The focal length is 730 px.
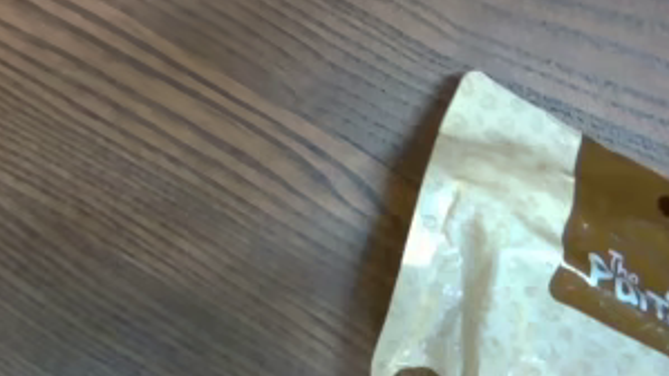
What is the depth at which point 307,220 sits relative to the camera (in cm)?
24.8

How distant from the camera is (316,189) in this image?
0.813 ft

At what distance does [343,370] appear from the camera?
24.8 centimetres

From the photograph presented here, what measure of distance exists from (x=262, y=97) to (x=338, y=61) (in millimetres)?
28

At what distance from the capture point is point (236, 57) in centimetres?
24.6

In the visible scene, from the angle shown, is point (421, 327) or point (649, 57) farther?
point (649, 57)

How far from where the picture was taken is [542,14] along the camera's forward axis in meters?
0.255

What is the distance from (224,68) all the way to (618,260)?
0.139 meters

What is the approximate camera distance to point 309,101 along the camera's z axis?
248 millimetres

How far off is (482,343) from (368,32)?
0.108 metres

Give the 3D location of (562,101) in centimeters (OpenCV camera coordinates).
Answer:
(7.5, -2.8, 25.5)

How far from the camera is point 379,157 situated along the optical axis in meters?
0.250

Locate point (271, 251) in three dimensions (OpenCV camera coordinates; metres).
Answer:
(-0.022, 0.022, 0.247)

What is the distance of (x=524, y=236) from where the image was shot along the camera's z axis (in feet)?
0.742

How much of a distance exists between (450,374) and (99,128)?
141 millimetres

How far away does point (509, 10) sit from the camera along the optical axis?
0.254m

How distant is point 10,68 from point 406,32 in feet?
0.436

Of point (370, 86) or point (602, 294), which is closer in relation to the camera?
point (602, 294)

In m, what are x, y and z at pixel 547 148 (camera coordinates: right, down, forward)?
(0.068, -0.012, 0.245)

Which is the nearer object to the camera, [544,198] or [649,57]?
[544,198]
